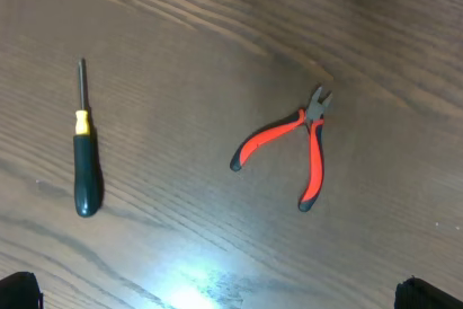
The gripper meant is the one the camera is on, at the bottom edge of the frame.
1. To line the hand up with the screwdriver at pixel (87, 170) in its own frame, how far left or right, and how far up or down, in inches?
left: 4.8 in and down: 3.2 in
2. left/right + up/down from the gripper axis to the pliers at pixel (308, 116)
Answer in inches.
right: 3.2 in and down: 1.3 in
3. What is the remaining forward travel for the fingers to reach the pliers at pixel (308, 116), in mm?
about 243 mm
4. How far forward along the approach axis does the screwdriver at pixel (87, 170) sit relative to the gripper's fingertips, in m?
about 0.231 m
